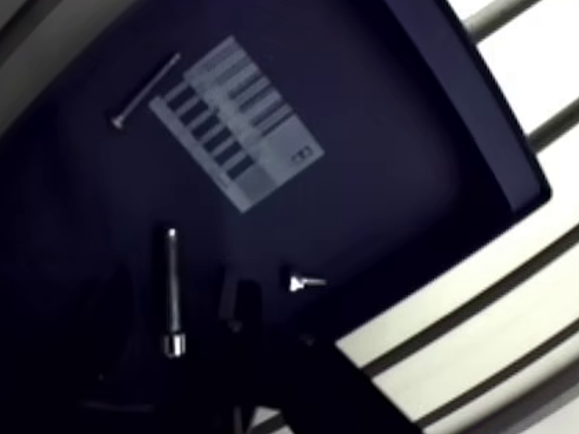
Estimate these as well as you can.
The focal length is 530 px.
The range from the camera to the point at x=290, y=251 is 19.1 cm.
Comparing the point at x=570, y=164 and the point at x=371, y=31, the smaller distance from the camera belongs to the point at x=371, y=31.
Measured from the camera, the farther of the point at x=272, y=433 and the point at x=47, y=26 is the point at x=272, y=433.
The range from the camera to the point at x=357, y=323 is 17.9 cm.
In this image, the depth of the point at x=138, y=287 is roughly 19.5 cm.
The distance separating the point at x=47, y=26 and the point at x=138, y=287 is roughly 10.2 cm.
